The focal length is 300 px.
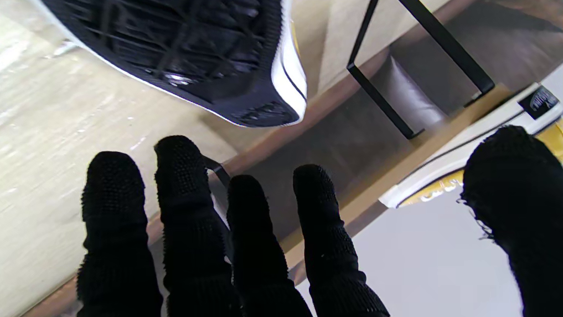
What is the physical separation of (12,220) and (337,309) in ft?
0.885

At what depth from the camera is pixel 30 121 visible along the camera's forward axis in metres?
0.163

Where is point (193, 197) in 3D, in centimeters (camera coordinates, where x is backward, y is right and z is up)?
(-9.6, -2.8, -1.2)

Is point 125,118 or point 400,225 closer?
point 125,118

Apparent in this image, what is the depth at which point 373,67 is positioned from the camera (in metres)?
0.527

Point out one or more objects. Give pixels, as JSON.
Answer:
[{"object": "black sole", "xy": [172, 31]}]

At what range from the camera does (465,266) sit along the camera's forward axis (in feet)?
1.477

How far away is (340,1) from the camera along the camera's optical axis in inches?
11.30

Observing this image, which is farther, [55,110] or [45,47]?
[55,110]

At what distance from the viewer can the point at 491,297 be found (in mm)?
435

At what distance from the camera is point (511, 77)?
0.524 metres

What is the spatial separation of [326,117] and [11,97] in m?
0.433

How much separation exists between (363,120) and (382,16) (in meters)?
0.170

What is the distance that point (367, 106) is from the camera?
523mm

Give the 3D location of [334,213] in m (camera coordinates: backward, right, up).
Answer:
(-0.121, 0.021, -0.022)

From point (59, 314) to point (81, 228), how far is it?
237mm

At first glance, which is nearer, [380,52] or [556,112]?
[556,112]

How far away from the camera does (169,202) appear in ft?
0.312
